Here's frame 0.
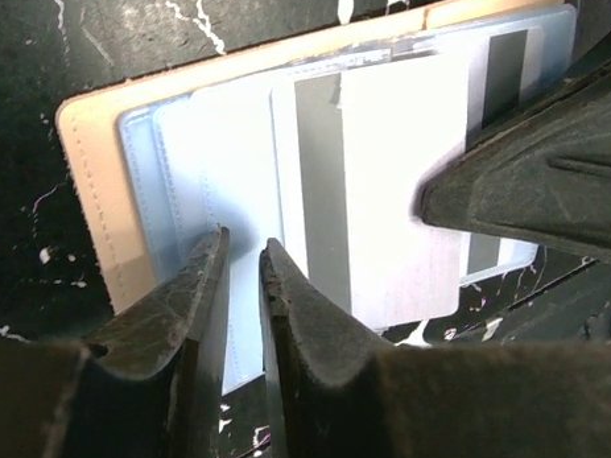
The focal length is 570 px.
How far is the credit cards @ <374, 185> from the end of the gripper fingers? It's 0.042 m.
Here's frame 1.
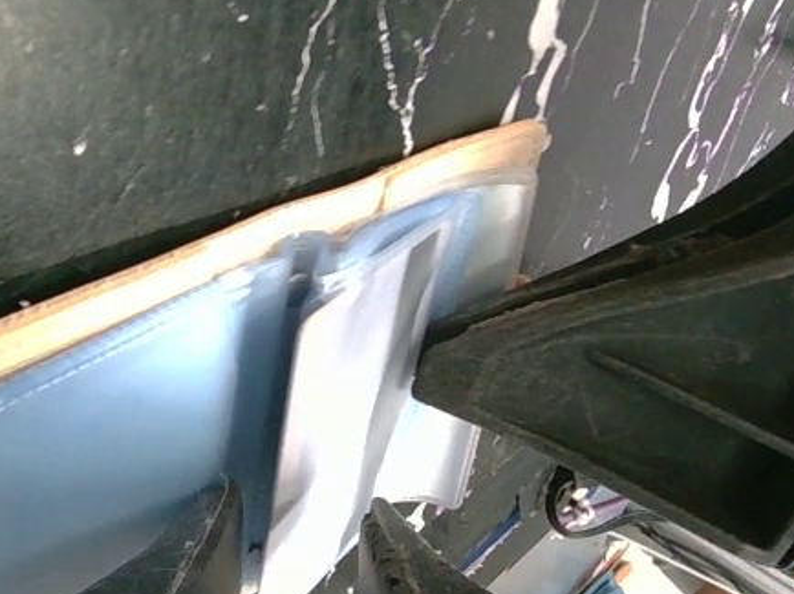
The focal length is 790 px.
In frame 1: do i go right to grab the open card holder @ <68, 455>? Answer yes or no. no
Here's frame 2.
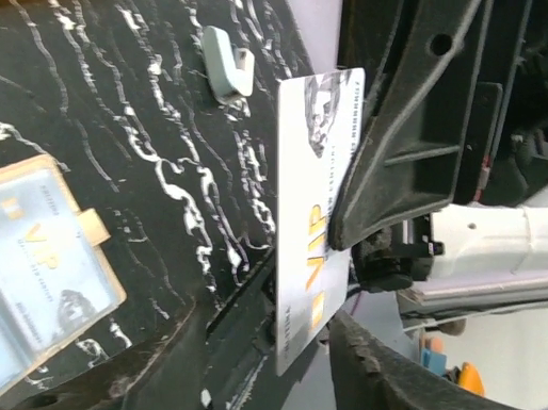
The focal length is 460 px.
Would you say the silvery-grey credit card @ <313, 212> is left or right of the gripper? right
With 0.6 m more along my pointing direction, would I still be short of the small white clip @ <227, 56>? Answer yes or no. no
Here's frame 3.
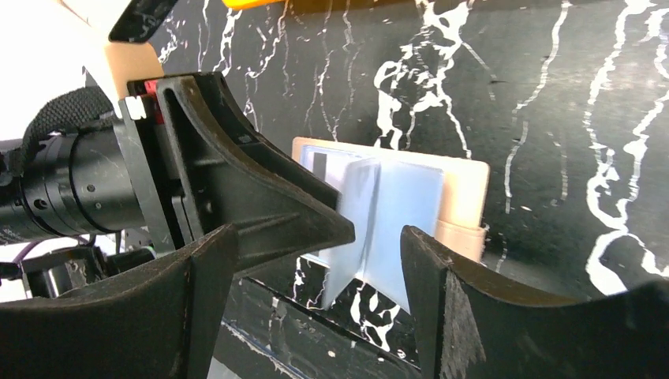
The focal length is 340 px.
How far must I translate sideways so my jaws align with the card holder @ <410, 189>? That's 0.060 m right.
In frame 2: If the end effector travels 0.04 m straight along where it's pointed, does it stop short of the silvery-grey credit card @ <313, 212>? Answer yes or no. no
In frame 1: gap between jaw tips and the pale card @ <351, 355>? 0.030 m.
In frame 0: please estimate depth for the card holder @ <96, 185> Its depth is about 0.136 m.
